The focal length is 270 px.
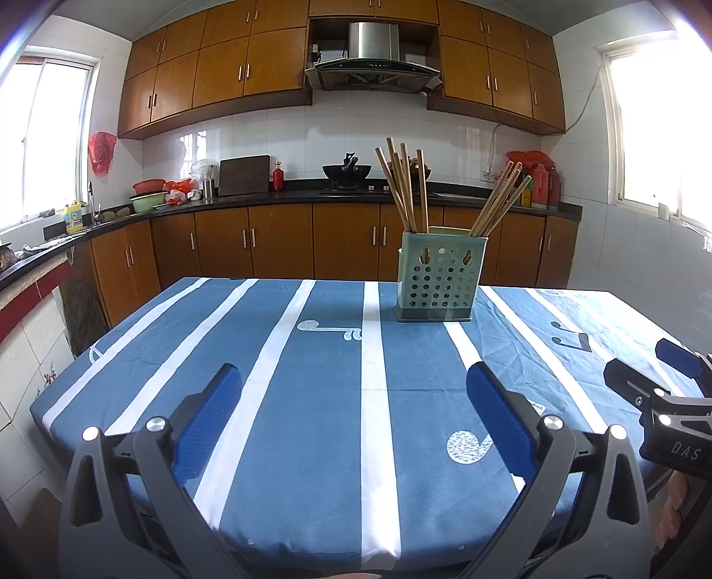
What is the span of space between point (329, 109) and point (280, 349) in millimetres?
2012

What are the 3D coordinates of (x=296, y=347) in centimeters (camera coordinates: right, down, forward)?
(-8.0, 7.6, 36.0)

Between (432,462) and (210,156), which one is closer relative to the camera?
(432,462)

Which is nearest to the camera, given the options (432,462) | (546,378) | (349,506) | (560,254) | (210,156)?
(349,506)

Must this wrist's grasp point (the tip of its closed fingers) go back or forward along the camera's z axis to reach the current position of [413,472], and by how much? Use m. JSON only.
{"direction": "forward", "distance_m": 0.057}

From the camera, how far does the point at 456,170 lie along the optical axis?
1.932 m

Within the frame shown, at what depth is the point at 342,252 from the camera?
1582mm

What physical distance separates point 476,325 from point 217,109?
2139 mm

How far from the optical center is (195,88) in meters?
1.280

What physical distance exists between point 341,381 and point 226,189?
2.032 metres

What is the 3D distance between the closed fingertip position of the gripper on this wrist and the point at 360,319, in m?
0.309

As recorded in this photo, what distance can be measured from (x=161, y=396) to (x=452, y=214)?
5.276ft

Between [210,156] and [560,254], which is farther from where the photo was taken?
[210,156]

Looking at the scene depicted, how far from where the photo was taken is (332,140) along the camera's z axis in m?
1.836

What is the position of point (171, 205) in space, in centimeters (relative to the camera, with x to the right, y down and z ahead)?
(-135.7, -62.6, 161.8)

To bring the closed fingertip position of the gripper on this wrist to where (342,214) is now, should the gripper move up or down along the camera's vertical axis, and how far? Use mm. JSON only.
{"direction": "up", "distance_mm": 461}

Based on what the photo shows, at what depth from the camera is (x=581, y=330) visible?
38.6 centimetres

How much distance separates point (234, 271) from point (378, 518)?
1.666m

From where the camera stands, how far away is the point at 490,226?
1.213ft

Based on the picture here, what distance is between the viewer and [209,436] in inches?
3.02

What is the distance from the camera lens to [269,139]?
1809mm

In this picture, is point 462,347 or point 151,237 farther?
point 151,237

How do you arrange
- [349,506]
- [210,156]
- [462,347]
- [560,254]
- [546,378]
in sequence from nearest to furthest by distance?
[349,506], [546,378], [462,347], [560,254], [210,156]

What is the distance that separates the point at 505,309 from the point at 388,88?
1.930 metres

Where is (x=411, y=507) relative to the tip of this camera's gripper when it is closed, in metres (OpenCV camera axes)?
(0.043, 0.129, 0.025)

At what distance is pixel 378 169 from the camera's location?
192.7 centimetres

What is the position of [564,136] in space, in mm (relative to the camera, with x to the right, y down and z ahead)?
(1709, -1254, 1464)
